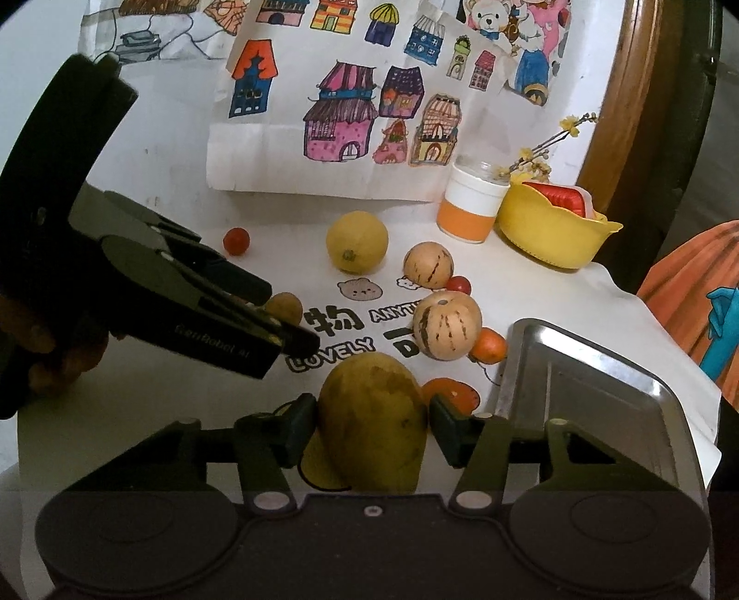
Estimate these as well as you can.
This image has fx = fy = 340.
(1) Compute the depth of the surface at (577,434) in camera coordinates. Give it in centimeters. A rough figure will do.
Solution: Looks like 8 cm.
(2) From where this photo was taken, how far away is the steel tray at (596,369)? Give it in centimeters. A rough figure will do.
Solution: Maybe 28 cm.
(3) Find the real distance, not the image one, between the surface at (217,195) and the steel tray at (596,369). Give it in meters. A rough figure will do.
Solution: 0.41 m
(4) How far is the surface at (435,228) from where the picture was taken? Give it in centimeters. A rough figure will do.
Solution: Around 47 cm.
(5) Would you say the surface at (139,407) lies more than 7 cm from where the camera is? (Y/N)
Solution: Y
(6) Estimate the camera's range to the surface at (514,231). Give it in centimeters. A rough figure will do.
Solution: 46 cm, roughly.
